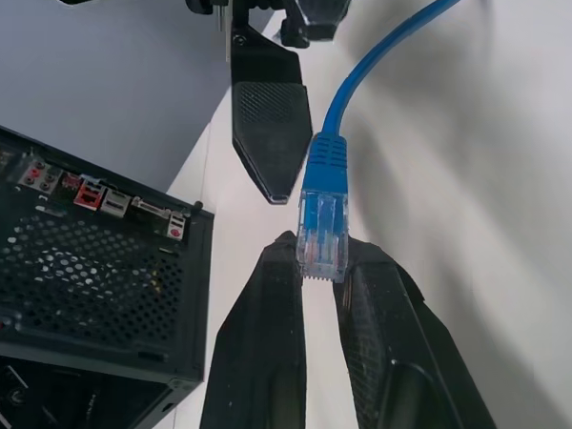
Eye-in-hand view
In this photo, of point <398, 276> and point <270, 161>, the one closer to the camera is point <398, 276>.
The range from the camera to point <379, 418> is 6.3 centimeters.
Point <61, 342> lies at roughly 23.6 centimeters from the camera.
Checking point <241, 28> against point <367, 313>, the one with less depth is point <367, 313>.
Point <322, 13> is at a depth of 7.3 centimeters.
